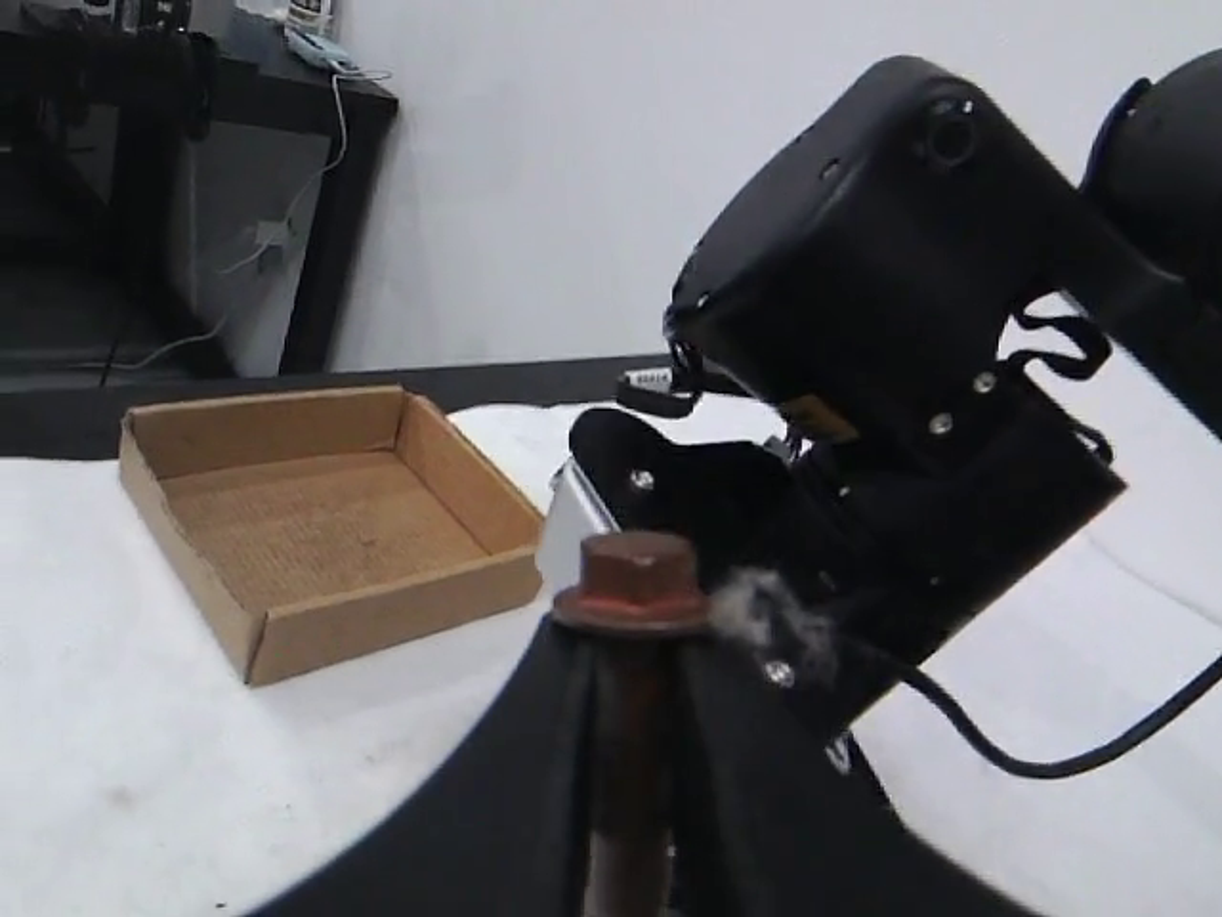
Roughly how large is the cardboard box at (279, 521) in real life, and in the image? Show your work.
True size ≈ 16.6 cm
Opposite edges: (167, 557), (486, 458)
Apparent size = √((486 - 167)² + (557 - 458)²) = 334 px
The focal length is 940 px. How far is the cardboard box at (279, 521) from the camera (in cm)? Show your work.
Depth = focal length × true size / apparent size = 940 × 16.6 / 334 = 46.7 cm
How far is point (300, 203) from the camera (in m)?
1.517
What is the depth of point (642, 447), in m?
0.189
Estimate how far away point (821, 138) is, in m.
0.216
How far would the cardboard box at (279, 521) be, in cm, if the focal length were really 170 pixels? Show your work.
Depth = focal length × true size / apparent size = 170 × 16.6 / 334 = 8.4 cm
